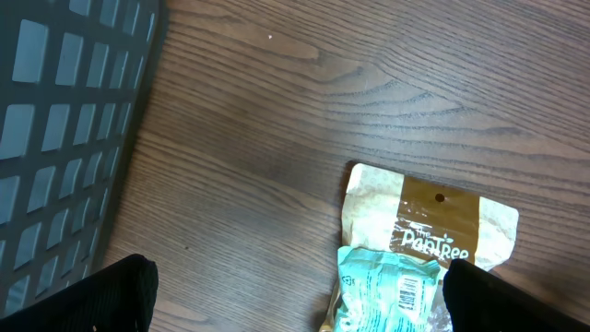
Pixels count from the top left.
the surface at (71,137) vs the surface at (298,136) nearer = the surface at (71,137)
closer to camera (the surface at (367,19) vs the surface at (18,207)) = the surface at (18,207)
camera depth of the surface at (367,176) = 25 cm
